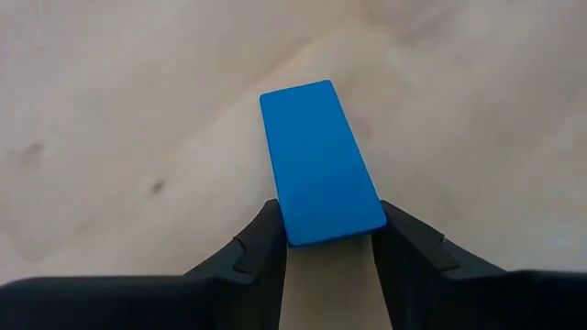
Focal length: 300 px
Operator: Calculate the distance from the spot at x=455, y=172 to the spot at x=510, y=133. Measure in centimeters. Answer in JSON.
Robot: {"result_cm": 2.9}
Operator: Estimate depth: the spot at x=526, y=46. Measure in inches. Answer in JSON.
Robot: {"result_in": 5.0}
